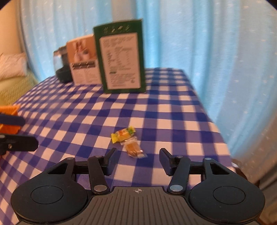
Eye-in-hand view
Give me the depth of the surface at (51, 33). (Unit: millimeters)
682 mm
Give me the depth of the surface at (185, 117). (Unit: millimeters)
265 mm
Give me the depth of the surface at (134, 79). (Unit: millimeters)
339 mm
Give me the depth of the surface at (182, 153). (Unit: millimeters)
202 mm
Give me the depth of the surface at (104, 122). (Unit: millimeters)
274 mm
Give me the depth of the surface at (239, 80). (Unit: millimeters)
451 mm
